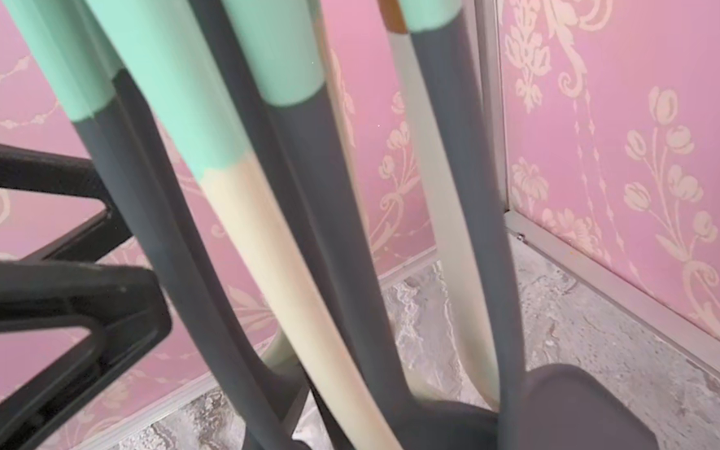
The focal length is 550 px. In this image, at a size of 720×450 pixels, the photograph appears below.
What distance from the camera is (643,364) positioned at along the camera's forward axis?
1.277ft

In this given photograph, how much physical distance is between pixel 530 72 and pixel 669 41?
13.3 centimetres

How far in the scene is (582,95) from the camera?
17.24 inches

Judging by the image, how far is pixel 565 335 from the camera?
42.3cm

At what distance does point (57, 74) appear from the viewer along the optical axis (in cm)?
9.0

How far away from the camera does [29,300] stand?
95mm

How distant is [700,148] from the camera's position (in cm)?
36.6

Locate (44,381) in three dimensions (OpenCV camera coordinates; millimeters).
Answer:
(-63, 29, 103)

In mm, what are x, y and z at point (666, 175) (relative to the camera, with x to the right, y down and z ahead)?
(209, -31, 398)

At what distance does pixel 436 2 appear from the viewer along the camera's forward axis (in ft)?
0.315

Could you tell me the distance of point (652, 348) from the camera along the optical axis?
399mm

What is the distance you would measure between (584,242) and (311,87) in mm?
461

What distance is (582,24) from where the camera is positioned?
41.1 cm

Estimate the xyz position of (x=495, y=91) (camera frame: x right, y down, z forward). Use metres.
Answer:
(0.121, -0.113, 0.520)
